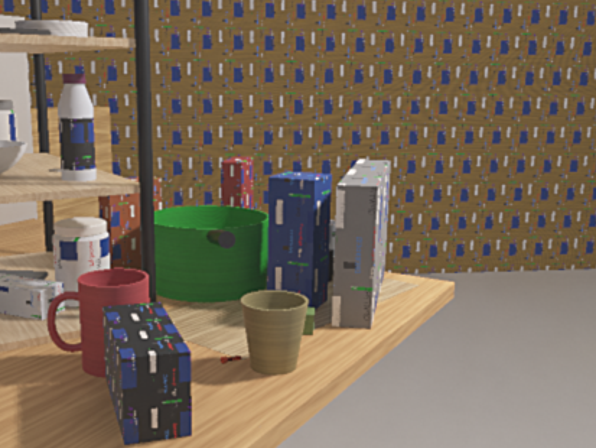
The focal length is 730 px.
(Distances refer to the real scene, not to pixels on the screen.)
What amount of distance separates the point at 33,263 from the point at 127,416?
0.69m

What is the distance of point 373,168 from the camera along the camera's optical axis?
1154mm

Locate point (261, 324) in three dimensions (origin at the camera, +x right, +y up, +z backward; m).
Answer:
(-0.041, -0.113, -0.822)

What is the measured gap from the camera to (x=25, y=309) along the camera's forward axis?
3.218ft

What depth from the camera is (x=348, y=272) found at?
996 mm

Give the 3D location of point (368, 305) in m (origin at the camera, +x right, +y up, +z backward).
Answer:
(0.096, -0.111, -1.000)

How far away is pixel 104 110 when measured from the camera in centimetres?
226.5

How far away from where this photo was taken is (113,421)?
2.350 ft

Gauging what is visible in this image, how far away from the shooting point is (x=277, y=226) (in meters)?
1.06

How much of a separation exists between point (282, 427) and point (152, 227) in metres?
0.35

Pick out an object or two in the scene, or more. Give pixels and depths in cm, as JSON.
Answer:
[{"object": "box", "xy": [360, 243], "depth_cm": 98.6}, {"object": "jar", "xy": [78, 250], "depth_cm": 100.4}]

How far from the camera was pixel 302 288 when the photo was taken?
1.06m

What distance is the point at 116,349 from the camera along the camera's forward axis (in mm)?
687
